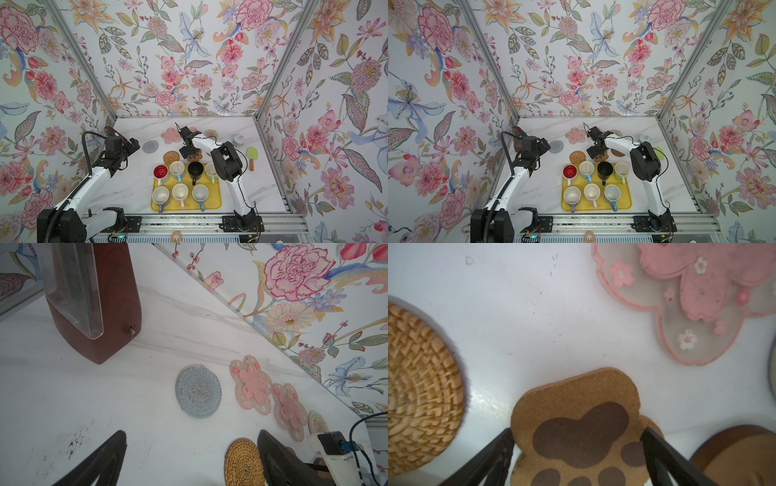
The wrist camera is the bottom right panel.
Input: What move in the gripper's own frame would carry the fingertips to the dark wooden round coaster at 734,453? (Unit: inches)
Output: right: 4.9 / down: 0.9 / forward: 0.0
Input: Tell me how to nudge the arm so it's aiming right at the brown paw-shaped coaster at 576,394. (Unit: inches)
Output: right: 0.1 / up: 1.1
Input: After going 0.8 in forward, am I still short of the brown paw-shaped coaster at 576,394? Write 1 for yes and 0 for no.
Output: 0
